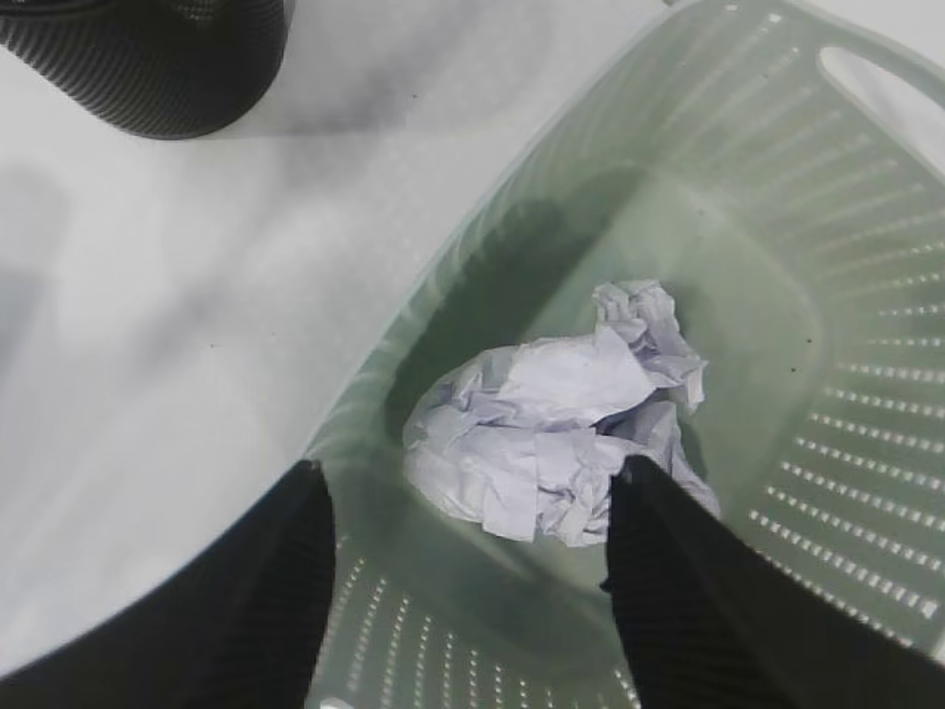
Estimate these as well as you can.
What translation of the gripper, in its own frame, lands the fingertips on the pen holder located at (164, 61)? Answer: left 7.8 centimetres / up 5.7 centimetres / forward 10.8 centimetres
What translation of the gripper, in its own frame, lands the fingertips on the green basket located at (827, 194)? Answer: right 11.9 centimetres / up 1.5 centimetres / forward 13.0 centimetres
The waste paper located at (547, 429): still ahead of the fingertips after they advance 6 centimetres in the direction they face? (Y/N) Answer: Y
The waste paper located at (547, 429) sideways from the fingers: how far? Answer: right 2.6 centimetres
